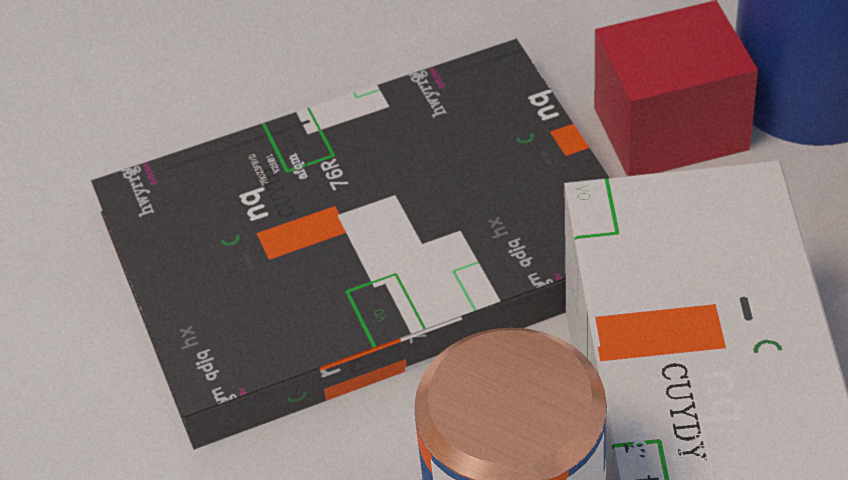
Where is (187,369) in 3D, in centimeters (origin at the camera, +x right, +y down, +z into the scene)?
(-8.6, 4.7, 64.9)

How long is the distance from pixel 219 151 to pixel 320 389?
120 mm

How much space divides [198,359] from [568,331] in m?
0.138

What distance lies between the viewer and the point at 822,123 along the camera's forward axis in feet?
2.350

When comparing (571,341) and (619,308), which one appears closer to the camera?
(619,308)

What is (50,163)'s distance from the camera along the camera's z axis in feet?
2.459

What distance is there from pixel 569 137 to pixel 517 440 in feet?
0.824

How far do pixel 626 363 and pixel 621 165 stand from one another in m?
0.173

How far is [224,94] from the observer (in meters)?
0.769

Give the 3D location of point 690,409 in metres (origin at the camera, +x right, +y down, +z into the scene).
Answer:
(0.083, 0.053, 0.556)

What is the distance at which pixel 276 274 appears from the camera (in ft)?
2.216

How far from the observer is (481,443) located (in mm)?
481

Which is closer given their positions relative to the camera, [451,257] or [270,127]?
[451,257]

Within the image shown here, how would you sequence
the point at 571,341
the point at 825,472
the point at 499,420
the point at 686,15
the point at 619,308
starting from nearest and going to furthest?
the point at 499,420 < the point at 825,472 < the point at 619,308 < the point at 571,341 < the point at 686,15

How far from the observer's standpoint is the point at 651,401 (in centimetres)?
55.9

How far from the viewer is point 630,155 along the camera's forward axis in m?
0.710

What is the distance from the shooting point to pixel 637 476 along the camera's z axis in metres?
0.541

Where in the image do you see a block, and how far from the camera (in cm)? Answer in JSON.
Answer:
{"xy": [674, 89], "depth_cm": 68.9}
